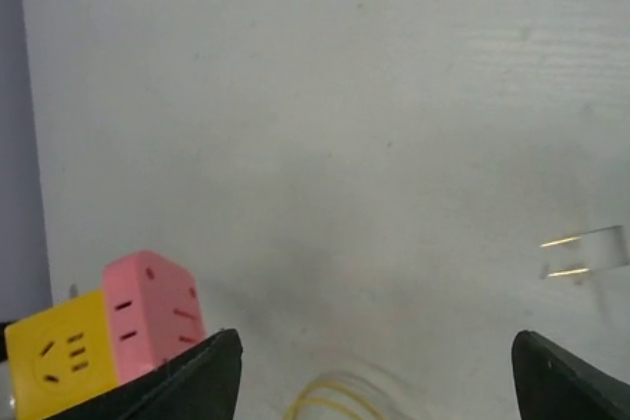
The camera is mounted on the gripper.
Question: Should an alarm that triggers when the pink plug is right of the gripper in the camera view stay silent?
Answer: yes

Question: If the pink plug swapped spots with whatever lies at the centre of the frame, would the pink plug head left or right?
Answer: right

